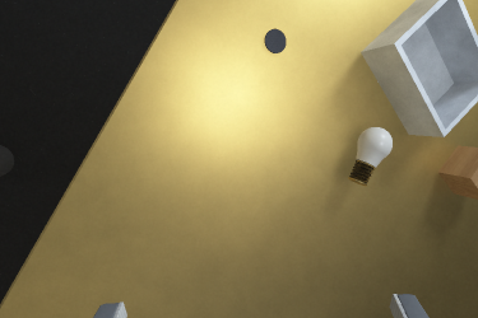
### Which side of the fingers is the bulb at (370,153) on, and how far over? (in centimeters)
13.9 centimeters to the right

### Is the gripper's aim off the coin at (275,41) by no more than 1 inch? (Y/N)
N

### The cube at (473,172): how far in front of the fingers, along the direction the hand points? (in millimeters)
Approximately 312 millimeters

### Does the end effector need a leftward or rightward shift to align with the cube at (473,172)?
Right

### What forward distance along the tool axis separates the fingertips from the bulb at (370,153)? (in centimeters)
Approximately 28.5 centimeters

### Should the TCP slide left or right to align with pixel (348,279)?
Right

